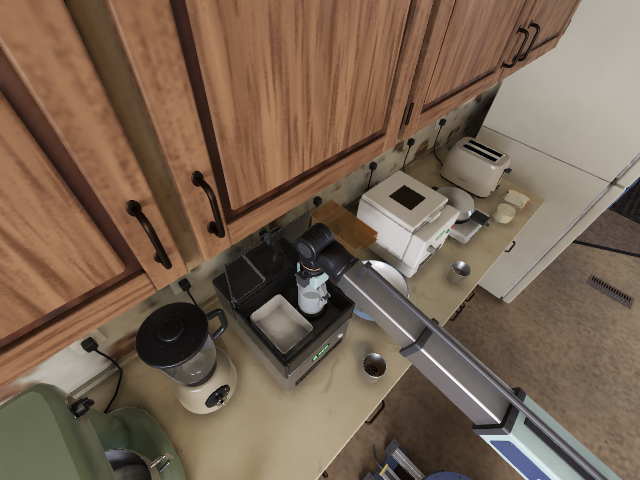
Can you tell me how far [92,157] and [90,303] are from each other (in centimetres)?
19.7

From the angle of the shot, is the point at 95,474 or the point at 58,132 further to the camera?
the point at 95,474

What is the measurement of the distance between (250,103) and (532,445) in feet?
2.38

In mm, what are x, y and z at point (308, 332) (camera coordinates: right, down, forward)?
(-31, 251, 858)

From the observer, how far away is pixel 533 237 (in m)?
1.82

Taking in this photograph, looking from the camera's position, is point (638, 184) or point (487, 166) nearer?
point (487, 166)

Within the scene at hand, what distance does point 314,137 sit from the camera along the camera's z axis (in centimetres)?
51.7

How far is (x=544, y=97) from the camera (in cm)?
144.8

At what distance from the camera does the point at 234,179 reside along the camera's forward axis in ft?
1.46

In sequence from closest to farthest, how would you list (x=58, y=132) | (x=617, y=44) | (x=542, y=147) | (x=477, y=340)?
1. (x=58, y=132)
2. (x=617, y=44)
3. (x=542, y=147)
4. (x=477, y=340)

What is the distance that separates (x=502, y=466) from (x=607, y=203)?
1.40 meters

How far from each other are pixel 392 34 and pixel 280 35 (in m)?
0.23

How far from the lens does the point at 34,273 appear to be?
0.32 m

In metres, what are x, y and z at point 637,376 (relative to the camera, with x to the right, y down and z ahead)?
(1.967, 0.845, 1.962)

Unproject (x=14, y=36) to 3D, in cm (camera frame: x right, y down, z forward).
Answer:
(-21.2, -14.1, 21.9)

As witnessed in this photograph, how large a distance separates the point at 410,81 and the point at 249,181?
1.293ft

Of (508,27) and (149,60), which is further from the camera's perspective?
(508,27)

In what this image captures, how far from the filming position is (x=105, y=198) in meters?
0.33

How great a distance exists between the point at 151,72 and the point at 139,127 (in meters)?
0.06

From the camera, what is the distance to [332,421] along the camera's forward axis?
91.0cm

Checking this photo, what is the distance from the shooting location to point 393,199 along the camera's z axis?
1166 mm

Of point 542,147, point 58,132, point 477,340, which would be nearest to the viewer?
point 58,132

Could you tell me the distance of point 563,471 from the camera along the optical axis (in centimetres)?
55.0
